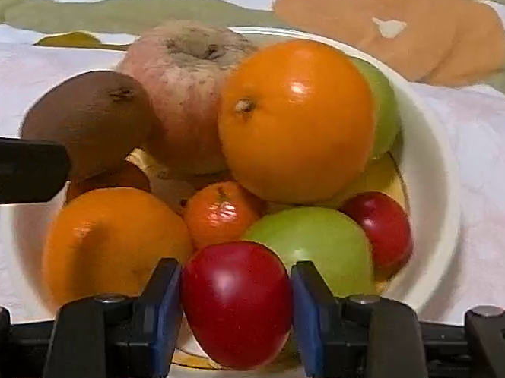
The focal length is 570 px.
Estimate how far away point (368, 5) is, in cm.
66.5
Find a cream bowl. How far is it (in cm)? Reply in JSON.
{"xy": [441, 174], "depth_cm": 23.1}
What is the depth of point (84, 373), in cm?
7.4
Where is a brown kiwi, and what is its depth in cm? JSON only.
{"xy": [91, 118], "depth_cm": 20.0}
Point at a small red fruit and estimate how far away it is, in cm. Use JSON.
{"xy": [380, 220], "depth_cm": 21.8}
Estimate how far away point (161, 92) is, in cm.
23.4
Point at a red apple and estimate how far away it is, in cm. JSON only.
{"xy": [236, 303], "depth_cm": 12.8}
